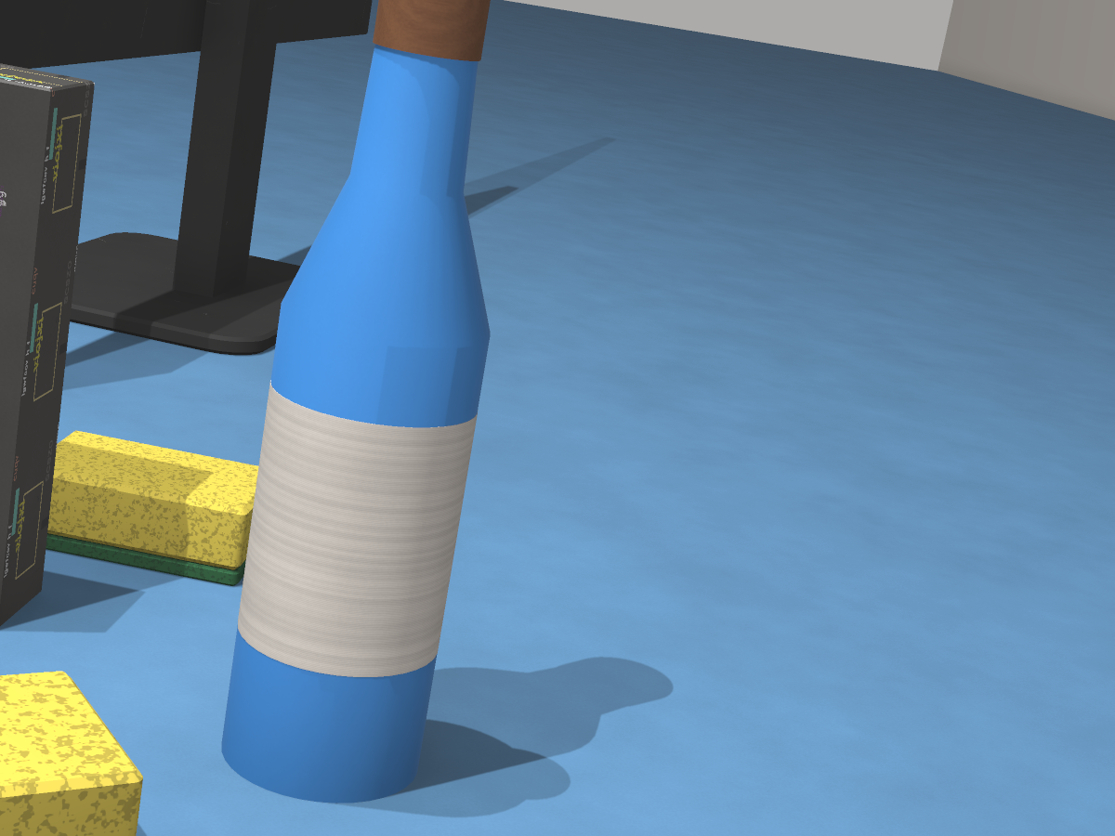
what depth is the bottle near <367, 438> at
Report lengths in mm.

Around 504mm.

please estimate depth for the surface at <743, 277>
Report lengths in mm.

Around 1504mm.

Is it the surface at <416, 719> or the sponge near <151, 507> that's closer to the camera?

The surface at <416, 719>.

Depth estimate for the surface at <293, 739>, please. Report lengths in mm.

Around 529mm.

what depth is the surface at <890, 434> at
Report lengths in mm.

Around 1077mm.

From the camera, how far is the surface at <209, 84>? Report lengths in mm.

Around 1041mm.

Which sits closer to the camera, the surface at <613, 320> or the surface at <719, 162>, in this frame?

The surface at <613, 320>.

